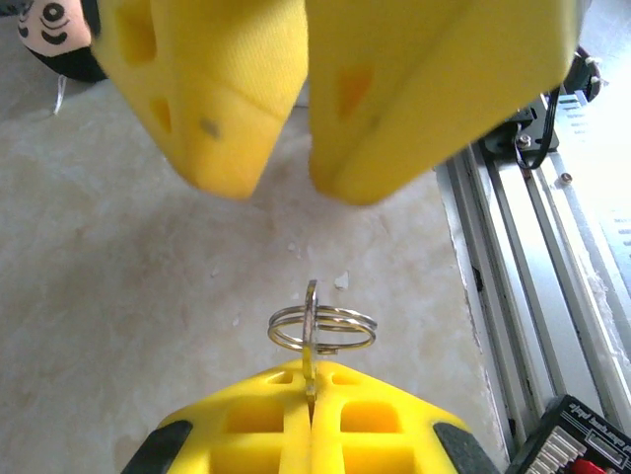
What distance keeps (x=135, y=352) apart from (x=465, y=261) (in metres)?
0.297

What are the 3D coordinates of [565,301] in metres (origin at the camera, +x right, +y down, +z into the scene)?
(0.208, 0.050, 0.311)

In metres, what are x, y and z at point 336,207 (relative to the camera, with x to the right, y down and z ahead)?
(0.026, -0.031, 0.369)

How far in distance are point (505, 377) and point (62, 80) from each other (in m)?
0.590

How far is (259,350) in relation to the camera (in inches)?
12.53

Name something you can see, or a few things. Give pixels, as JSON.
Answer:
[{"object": "key", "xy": [310, 313]}, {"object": "split ring", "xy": [348, 318]}]

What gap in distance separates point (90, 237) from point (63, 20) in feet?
0.772

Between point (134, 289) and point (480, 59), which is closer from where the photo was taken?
point (480, 59)

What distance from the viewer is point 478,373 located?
0.294m

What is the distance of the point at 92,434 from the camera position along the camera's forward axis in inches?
11.90

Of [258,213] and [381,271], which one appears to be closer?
[381,271]

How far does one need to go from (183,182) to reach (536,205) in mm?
341

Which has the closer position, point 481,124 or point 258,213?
point 481,124

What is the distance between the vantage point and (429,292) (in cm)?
32.5

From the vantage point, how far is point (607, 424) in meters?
0.255

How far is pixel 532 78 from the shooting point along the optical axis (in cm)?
4.9

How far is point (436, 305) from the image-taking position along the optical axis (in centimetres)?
31.9

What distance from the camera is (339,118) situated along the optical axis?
0.047 metres
